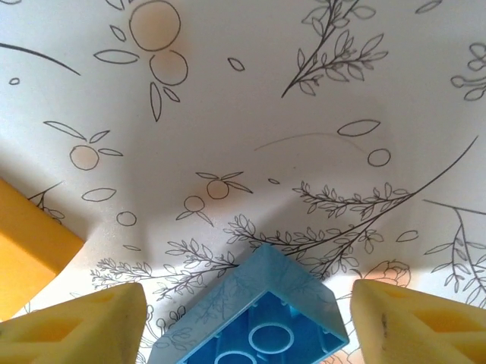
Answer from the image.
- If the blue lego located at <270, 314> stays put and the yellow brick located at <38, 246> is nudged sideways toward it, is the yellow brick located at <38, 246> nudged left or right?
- right
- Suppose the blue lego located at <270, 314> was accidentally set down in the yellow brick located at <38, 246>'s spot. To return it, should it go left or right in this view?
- right
